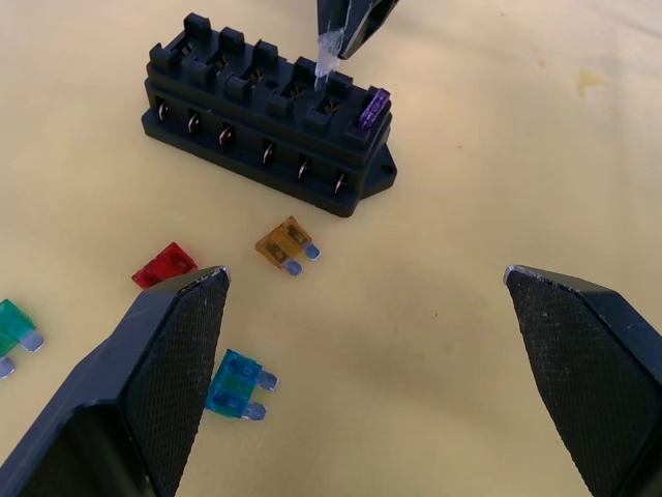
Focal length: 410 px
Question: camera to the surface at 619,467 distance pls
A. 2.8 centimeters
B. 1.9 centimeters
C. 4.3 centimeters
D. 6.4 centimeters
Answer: D.

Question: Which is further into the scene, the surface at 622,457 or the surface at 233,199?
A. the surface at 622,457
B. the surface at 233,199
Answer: B.

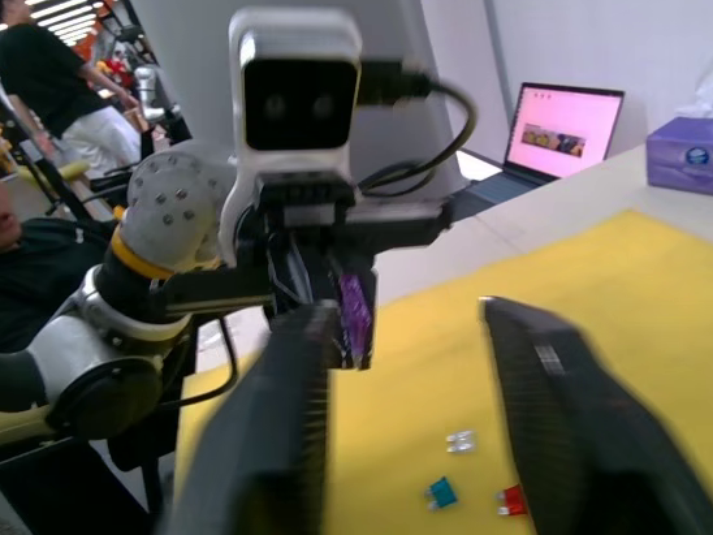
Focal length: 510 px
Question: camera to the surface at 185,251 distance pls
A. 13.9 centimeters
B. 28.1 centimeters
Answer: B.

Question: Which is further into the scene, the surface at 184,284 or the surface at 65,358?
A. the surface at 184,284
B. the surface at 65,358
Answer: B.

